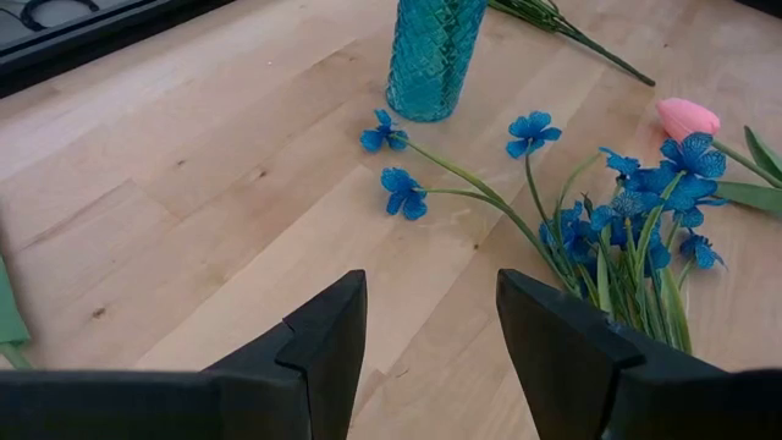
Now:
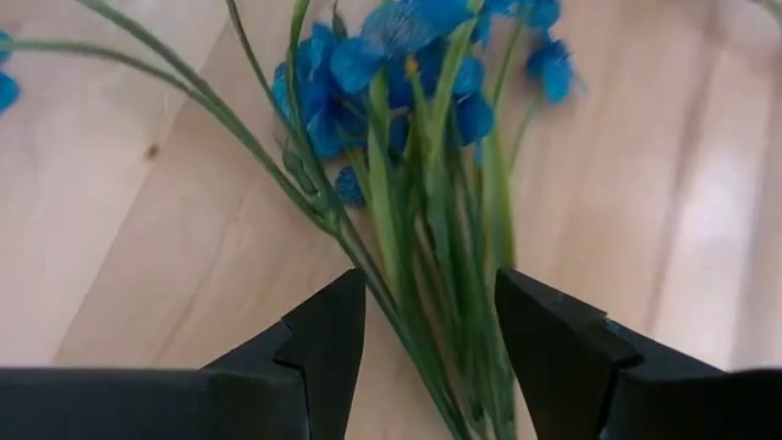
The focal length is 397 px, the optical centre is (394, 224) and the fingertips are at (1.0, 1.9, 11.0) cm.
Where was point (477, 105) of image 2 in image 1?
[660, 251]
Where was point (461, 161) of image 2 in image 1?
[653, 277]
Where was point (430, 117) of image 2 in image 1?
[636, 249]
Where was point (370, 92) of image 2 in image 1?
[602, 233]
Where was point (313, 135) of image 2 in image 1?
[566, 251]
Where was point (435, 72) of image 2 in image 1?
[639, 228]
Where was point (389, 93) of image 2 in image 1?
[611, 236]
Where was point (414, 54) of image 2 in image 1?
[630, 217]
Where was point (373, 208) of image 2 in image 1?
[598, 297]
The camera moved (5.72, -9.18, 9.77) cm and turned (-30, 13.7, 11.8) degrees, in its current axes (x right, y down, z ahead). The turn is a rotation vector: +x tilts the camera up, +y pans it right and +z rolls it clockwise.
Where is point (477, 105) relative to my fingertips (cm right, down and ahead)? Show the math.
Match in image 1: (660, 251)
Lens distortion: small
Without the rotation = (660, 251) rotated by (30, -13.7, -11.8) degrees = (542, -9)
Parallax in y = -9 - 105 = -114 px
Pixels from centre = -9 - 224 = -233 px
Depth = (focal length * move down - pixels from centre * move ahead) / parallax = (397 * (-9.18) - (-233) * 9.77) / (-114) = (-3644.46 - (-2276.41)) / (-114) = -1368.05 / (-114) = 12.0 cm
Right of the camera = (x - centre x) * depth / focal length = (477 - 394) * 12.0 / 397 = 2.5 cm
Down from the camera = (y - centre y) * depth / focal length = (105 - 224) * 12.0 / 397 = -3.6 cm
Offset = (right, down, depth) - fingertips = (2.5, -3.6, 12.0) - (1.0, 1.9, 11.0) = (1.5, -5.5, 1.0) cm
Between the fingers? no
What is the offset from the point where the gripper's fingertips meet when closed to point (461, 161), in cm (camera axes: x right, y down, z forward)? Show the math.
Match in image 1: (653, 277)
Lens distortion: small
Without the rotation = (653, 277) rotated by (30, -13.7, -11.8) degrees = (535, 22)
Parallax in y = 22 - 161 = -139 px
Pixels from centre = 22 - 224 = -202 px
Depth = (focal length * move down - pixels from centre * move ahead) / parallax = (397 * (-9.18) - (-202) * 9.77) / (-139) = (-3644.46 - (-1973.54)) / (-139) = -1670.92 / (-139) = 12.0 cm
Right of the camera = (x - centre x) * depth / focal length = (461 - 394) * 12.0 / 397 = 2.0 cm
Down from the camera = (y - centre y) * depth / focal length = (161 - 224) * 12.0 / 397 = -1.9 cm
Offset = (right, down, depth) - fingertips = (2.0, -1.9, 12.0) - (1.0, 1.9, 11.0) = (1.0, -3.8, 1.0) cm
Between the fingers? no
